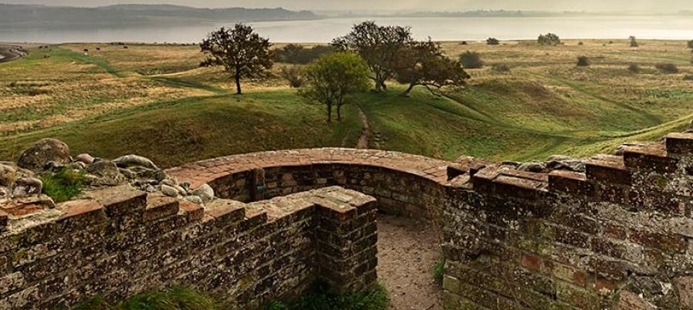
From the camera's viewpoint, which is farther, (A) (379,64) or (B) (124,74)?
(B) (124,74)

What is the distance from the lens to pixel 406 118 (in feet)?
98.6

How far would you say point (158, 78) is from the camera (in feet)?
160

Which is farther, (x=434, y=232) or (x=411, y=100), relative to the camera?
(x=411, y=100)

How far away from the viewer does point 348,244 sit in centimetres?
635

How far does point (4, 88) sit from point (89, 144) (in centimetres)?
2950

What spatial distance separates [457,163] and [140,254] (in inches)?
211

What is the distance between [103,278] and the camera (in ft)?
14.9

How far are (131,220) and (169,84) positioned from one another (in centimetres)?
4251

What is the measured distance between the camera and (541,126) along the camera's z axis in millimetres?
31290

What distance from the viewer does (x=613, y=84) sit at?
144ft

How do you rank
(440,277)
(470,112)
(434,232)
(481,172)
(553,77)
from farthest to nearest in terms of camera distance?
(553,77)
(470,112)
(434,232)
(440,277)
(481,172)

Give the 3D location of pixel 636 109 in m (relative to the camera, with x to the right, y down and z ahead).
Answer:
(19.95, -3.19, 36.00)

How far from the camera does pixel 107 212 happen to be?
4.52m

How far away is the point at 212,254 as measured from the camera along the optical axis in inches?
210

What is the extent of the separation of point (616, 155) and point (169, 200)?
13.3 feet

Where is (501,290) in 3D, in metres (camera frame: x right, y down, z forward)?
(1.39, 1.21, 4.75)

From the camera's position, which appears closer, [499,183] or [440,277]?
[499,183]

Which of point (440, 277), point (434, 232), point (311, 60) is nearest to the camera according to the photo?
point (440, 277)

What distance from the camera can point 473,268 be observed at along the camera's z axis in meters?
4.87

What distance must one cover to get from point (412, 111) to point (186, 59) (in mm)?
46230

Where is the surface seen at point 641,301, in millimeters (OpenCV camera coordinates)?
(2230, 1106, 4003)

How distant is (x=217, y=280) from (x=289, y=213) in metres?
1.14
